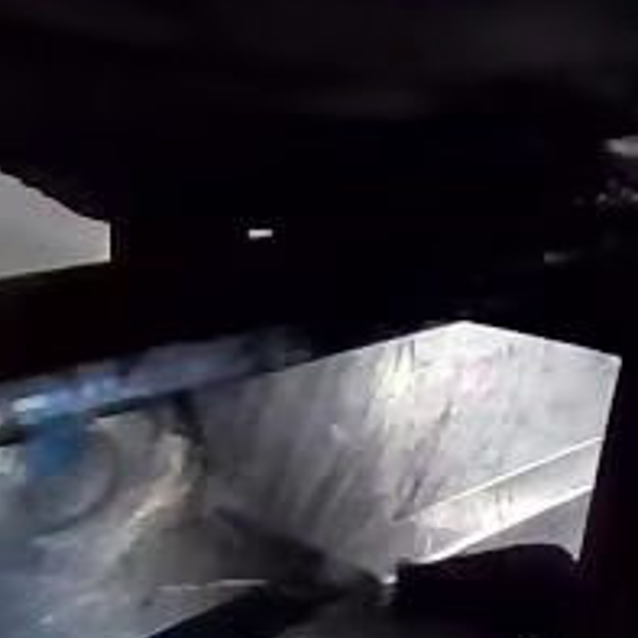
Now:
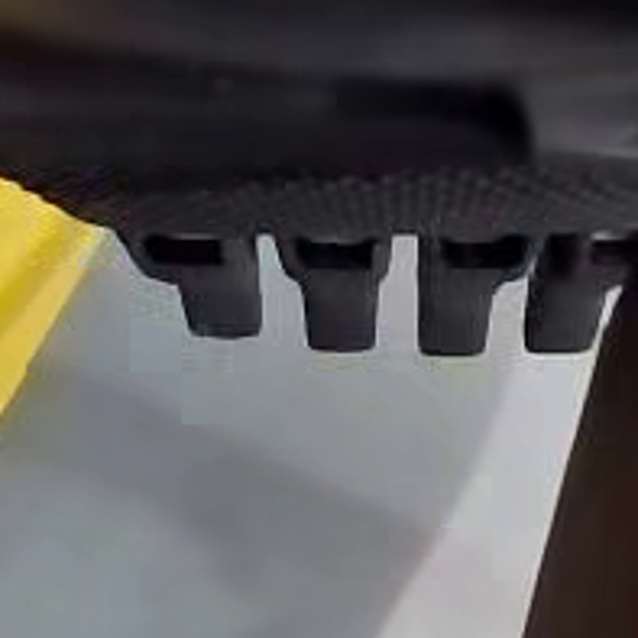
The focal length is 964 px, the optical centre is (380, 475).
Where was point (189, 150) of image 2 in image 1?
on the gripper
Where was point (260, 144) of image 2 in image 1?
on the gripper
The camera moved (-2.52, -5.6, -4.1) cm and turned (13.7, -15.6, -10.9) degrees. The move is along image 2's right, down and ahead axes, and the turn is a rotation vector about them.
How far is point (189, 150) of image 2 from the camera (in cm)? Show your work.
In image 1: it moves with the camera, so can't triangulate
Estimated depth ≈ 6.2 cm
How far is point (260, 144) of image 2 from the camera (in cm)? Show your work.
In image 1: it moves with the camera, so can't triangulate
Estimated depth ≈ 6.0 cm
